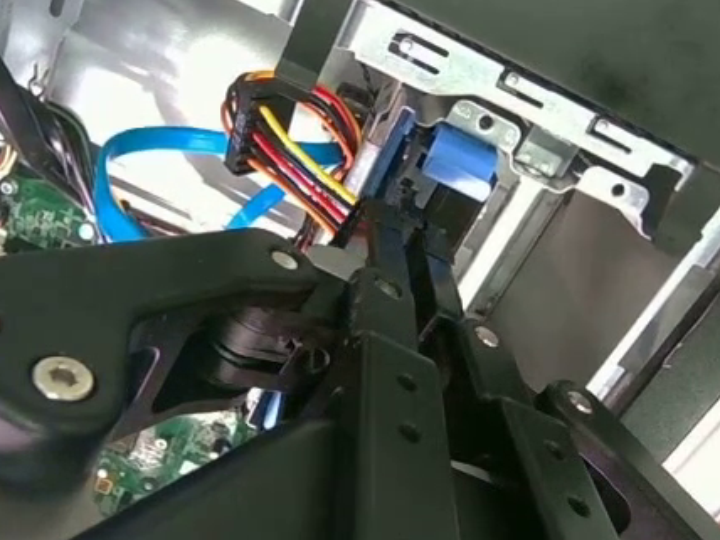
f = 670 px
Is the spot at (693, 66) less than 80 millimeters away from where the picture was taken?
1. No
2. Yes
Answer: 1
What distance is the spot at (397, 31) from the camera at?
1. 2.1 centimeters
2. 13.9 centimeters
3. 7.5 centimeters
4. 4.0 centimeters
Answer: 2
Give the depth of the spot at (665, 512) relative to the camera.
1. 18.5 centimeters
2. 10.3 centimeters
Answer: 2
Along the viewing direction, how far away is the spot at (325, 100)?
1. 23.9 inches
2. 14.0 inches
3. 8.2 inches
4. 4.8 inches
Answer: 3
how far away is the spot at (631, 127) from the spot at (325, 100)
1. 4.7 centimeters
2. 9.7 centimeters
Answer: 2
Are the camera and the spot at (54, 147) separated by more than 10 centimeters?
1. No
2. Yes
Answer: 2
